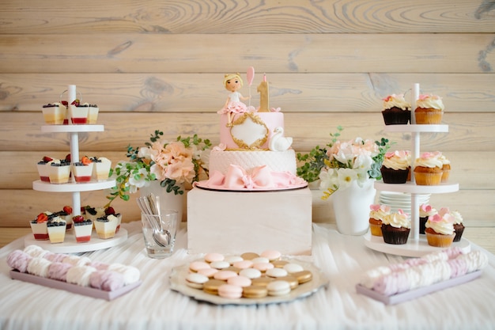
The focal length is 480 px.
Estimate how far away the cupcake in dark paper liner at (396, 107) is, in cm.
144.6
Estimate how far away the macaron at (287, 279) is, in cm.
111.7
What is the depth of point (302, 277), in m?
1.152
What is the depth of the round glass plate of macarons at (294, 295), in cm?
109.1
